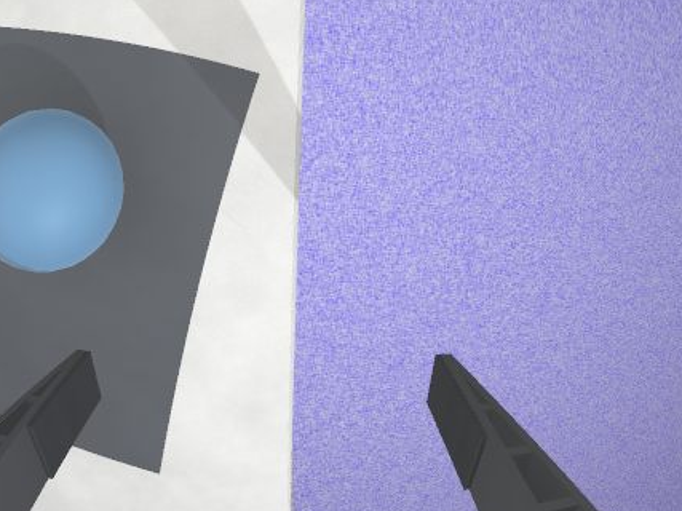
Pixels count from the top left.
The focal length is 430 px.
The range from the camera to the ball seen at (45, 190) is 10.1 cm.
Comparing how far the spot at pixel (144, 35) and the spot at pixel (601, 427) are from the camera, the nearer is the spot at pixel (144, 35).
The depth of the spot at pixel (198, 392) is 18.6 cm.
